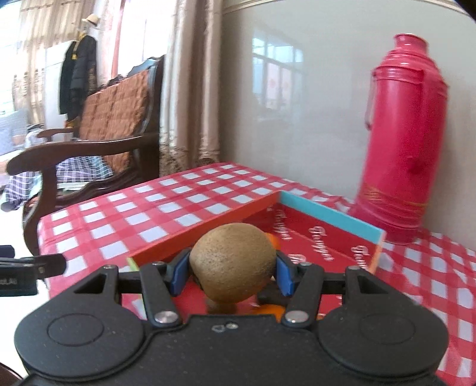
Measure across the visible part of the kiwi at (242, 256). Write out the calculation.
Real size ≈ 4.4 cm
Edge pixels: (199, 281), (270, 241)
Apparent size = √((270 − 199)² + (281 − 241)²) = 81 px
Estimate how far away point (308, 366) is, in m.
0.037
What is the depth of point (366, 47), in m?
0.339
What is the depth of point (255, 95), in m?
0.593
